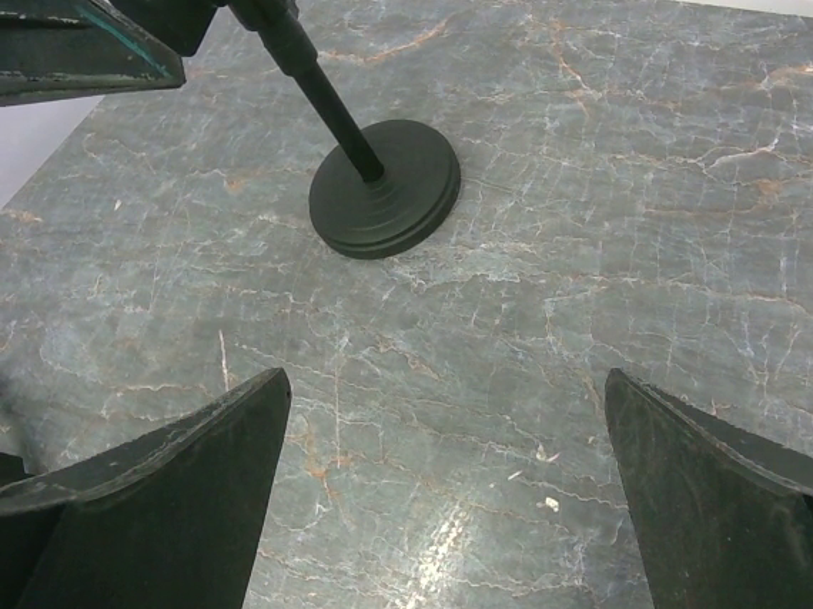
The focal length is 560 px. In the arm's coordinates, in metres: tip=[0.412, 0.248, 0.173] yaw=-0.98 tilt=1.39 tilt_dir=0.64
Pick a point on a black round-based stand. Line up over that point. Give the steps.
Black round-based stand: pixel (368, 220)
Spot straight below the gripper: (537, 495)
Error right in the picture ≈ -0.094 m
Error up in the picture ≈ 0.180 m
Picture right, in the arm's axes = (cos(yaw), sin(yaw)) = (cos(-0.98), sin(-0.98)) = (0.557, -0.830)
Picture up, in the arm's axes = (-sin(yaw), cos(yaw)) = (0.830, 0.557)
Move = error right * picture right + error up * picture up = -0.094 * (0.557, -0.830) + 0.180 * (0.830, 0.557) = (0.097, 0.178) m
New position = tip + move = (0.412, 0.248) + (0.097, 0.178) = (0.509, 0.426) m
Length of the move = sqrt(0.097^2 + 0.178^2) = 0.203 m
Lined up already (within 0.02 m)? 0.203 >= 0.02, so no
